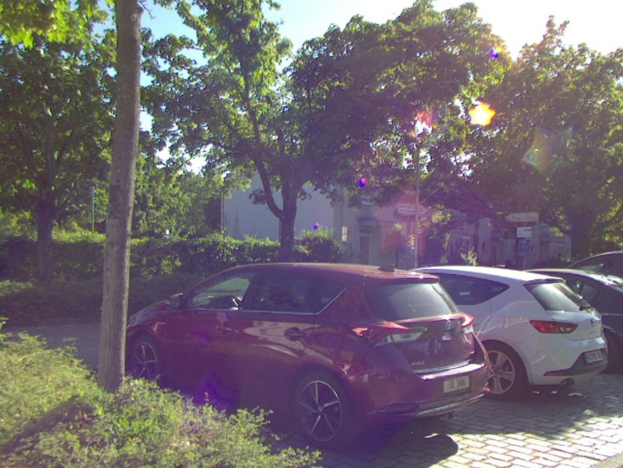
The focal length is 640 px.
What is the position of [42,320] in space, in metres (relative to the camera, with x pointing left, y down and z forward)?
(4.84, 1.49, 11.02)

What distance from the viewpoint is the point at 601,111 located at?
27515 mm

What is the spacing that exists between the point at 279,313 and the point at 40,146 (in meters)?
10.4

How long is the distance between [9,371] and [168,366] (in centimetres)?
172

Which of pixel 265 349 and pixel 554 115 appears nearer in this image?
pixel 265 349

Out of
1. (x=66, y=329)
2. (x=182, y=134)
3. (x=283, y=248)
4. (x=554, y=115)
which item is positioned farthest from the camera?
(x=554, y=115)

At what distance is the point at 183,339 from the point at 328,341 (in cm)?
196

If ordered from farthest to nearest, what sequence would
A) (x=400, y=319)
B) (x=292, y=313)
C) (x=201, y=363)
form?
(x=201, y=363), (x=292, y=313), (x=400, y=319)

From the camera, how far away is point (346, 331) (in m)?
5.11

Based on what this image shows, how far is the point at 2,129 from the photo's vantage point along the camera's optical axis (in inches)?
525

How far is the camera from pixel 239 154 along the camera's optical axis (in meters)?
16.8

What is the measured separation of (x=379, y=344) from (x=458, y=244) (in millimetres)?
36847

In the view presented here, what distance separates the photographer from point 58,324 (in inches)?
438

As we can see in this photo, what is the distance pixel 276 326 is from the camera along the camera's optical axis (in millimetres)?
5601

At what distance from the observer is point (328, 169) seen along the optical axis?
17.5 m

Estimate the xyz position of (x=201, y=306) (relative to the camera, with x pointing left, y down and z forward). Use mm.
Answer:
(1156, 734, 6571)

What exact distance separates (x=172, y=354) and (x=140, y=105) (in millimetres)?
2965

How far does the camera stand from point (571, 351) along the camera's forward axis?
706 centimetres

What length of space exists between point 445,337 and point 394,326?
1.78 ft

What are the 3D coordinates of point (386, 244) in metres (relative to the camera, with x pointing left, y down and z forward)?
(-4.07, 0.57, 35.72)

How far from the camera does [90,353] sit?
8.50 m

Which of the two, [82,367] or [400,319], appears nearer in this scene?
[400,319]

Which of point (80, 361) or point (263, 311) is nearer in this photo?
point (263, 311)
